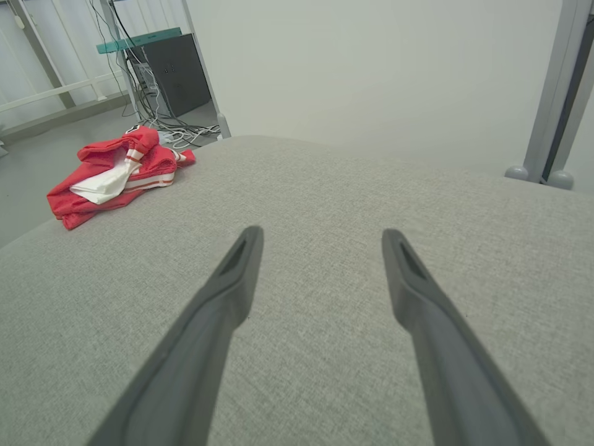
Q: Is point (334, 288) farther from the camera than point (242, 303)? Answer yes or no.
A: yes
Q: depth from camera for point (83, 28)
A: Roughly 91.7 inches.
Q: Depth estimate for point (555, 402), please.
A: The depth is 5.1 inches.
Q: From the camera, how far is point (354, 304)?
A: Depth: 7.9 inches.
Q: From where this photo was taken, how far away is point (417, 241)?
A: Roughly 9.3 inches from the viewpoint.
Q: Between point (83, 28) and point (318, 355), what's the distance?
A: It's about 122.1 inches.
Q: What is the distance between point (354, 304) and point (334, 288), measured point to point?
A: I get 0.8 inches.
